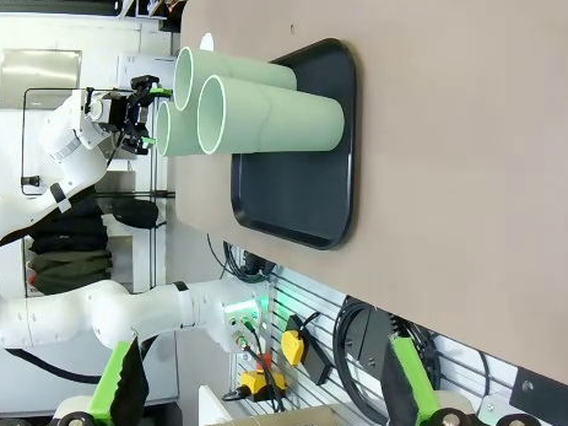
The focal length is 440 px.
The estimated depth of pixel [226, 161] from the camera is 34 inches.
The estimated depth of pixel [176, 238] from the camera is 164 inches.
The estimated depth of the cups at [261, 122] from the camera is 18 inches.
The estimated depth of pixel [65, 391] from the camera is 152 inches.
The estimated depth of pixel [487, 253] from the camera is 14 inches.
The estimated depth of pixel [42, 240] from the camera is 142 inches.
